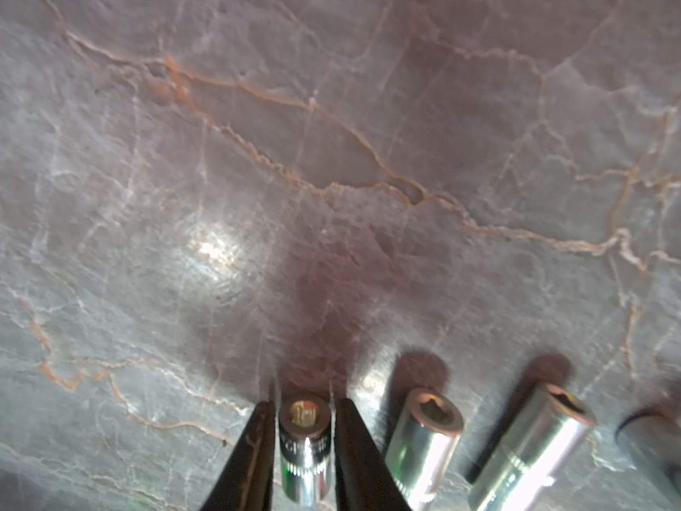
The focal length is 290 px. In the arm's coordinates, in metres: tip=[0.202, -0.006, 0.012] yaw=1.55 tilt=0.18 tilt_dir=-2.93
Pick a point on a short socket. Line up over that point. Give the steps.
Short socket: pixel (555, 421)
Going straight down, the gripper lands at: (305, 414)
Gap right in the image ≈ 0.072 m
Gap up in the image ≈ 0.007 m, ignoring height (the point only appears below the landing spot because of the viewpoint)
Image right, in the arm's axes = (cos(yaw), sin(yaw)) = (cos(1.55), sin(1.55)) = (0.021, 1.000)
Image up, in the arm's axes = (-sin(yaw), cos(yaw)) = (-1.000, 0.021)
Move = gap right × image right + gap up × image up = 0.072 × (0.021, 1.000) + 0.007 × (-1.000, 0.021) = (-0.005, 0.072) m
New position = tip + move = (0.202, -0.006) + (-0.005, 0.072) = (0.197, 0.066) m
Distance to move = √((-0.005)² + 0.072²) = 0.072 m
Lined up before moving (within 0.02 m)? 0.072 ≥ 0.02, so no
